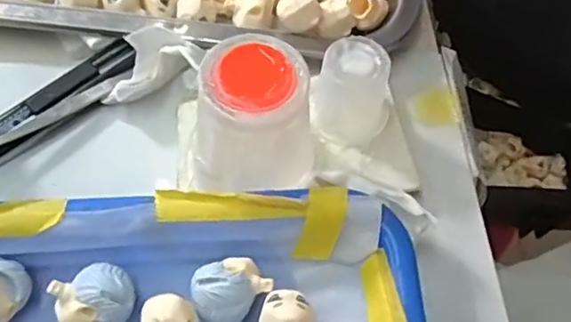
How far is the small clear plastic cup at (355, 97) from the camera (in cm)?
26.4
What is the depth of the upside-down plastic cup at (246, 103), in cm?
23.1
